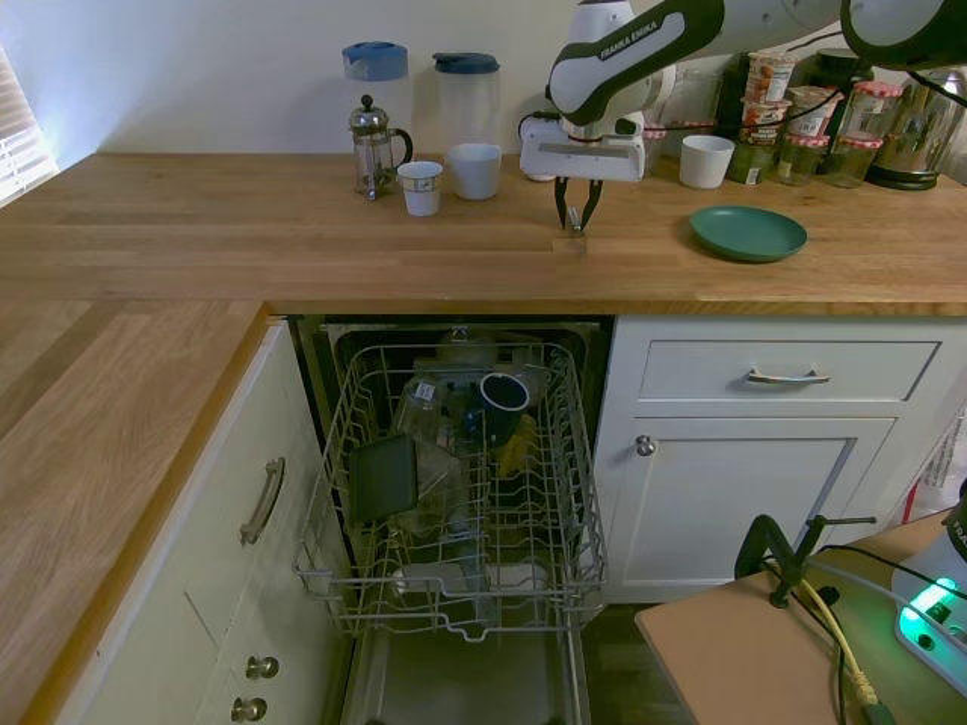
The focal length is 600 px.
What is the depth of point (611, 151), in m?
0.94
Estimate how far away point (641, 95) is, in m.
0.78
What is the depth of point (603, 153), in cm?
94.4
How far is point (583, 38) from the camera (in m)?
0.82
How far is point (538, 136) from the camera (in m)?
0.94
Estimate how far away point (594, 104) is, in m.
0.75
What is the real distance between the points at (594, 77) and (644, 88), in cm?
9.0
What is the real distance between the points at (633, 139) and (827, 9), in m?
0.36
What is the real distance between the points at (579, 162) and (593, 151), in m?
0.03
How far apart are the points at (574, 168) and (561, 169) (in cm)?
2.2
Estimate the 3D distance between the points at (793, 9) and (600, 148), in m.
0.39
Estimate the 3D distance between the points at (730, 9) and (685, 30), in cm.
4.5
